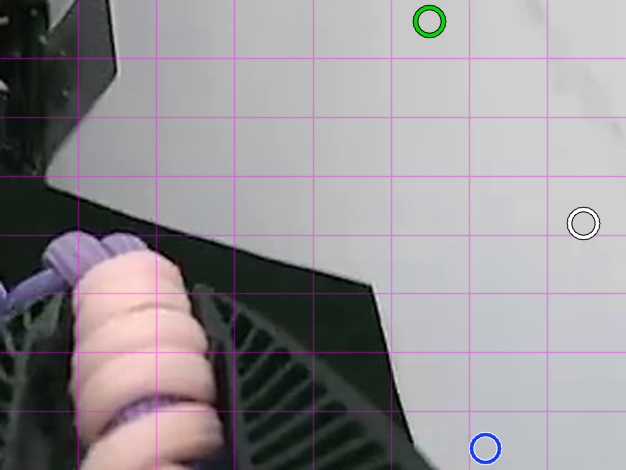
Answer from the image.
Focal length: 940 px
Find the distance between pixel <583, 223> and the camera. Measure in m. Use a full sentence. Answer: The camera is separated from pixel <583, 223> by 0.58 m.
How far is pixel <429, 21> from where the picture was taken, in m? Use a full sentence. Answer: The estimated depth of pixel <429, 21> from the camera is 0.71 m.
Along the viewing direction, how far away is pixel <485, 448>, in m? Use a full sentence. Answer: The distance from the camera to pixel <485, 448> is 0.62 m.
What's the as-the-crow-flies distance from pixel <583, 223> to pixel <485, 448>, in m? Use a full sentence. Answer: The real-world distance between pixel <583, 223> and pixel <485, 448> is approximately 0.15 m.
